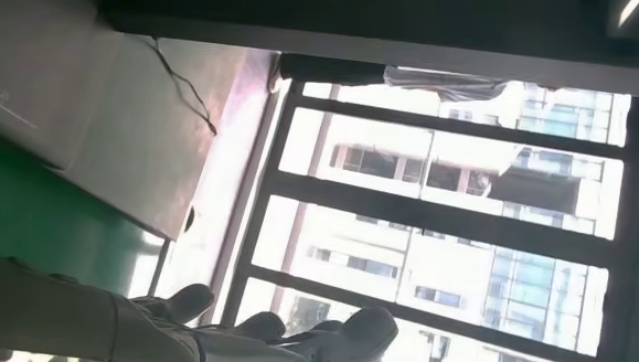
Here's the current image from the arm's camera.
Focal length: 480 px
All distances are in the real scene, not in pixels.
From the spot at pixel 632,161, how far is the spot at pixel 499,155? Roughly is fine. around 620 millimetres
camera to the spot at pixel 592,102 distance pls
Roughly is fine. around 2723 millimetres
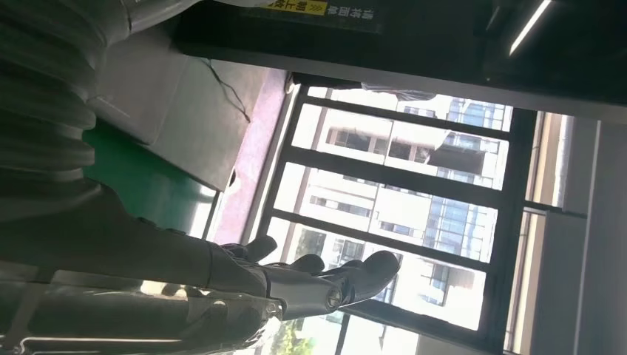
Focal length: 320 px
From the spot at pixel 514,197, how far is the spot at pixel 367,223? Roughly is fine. around 1139 millimetres
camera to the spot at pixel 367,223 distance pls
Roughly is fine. around 2602 millimetres
